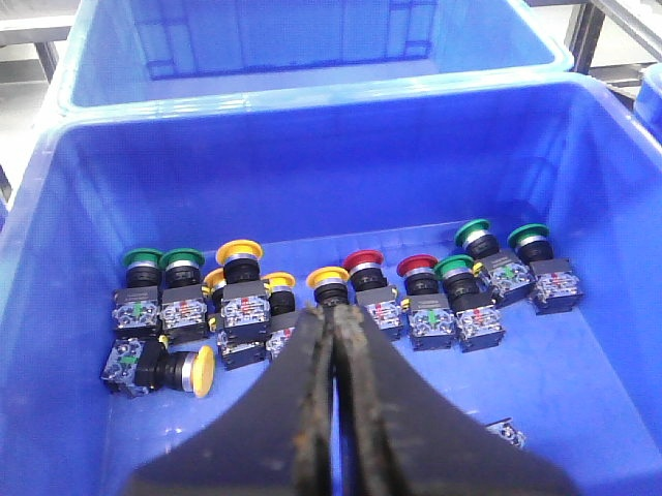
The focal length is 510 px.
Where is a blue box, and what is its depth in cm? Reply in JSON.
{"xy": [141, 56], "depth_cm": 63.9}
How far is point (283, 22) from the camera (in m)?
0.665
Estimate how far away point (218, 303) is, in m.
0.421
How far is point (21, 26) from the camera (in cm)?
89.2
